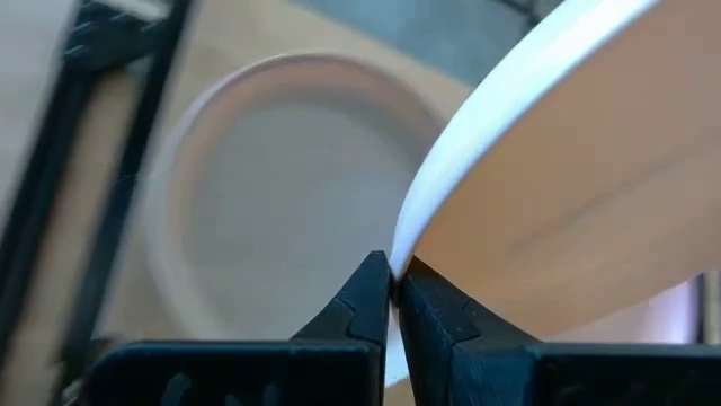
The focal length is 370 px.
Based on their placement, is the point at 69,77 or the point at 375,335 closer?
the point at 375,335

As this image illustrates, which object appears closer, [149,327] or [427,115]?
[149,327]

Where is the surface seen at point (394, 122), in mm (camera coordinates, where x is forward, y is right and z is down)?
(238, 21, -55)

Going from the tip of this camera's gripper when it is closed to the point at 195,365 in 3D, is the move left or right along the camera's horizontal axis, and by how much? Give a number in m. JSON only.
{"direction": "left", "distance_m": 0.026}

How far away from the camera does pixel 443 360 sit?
65mm

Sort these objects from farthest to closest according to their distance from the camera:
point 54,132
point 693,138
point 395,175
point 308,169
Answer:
point 54,132 > point 395,175 > point 308,169 > point 693,138

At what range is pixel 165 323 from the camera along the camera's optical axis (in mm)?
170

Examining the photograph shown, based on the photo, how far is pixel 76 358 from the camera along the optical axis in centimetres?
26.1

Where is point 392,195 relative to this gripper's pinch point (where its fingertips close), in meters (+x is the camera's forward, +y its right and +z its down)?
(0.122, 0.009, -0.026)

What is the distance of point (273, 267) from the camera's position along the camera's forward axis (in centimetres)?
19.8

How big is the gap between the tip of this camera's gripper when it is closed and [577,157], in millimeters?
67

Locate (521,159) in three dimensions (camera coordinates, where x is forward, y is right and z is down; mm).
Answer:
(108, 47, -14)

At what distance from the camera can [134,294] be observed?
0.546 ft

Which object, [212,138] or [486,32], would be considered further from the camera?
[486,32]

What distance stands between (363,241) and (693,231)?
0.15 m

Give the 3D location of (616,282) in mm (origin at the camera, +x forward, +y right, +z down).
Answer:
(156, 109, 33)

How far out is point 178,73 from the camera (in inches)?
7.12

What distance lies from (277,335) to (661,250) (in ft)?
0.60

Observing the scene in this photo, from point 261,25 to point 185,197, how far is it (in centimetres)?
10.9

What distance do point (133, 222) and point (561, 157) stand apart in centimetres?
17.1

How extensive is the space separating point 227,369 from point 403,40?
1.68m

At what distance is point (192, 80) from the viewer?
185 mm

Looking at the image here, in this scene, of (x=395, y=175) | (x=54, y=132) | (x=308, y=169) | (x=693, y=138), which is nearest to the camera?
(x=693, y=138)

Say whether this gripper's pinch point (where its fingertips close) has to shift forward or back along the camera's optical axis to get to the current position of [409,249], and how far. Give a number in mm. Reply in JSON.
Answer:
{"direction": "back", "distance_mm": 23}

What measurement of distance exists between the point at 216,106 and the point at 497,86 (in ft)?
0.51

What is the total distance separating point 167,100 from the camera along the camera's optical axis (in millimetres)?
168

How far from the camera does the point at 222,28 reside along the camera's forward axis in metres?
0.20
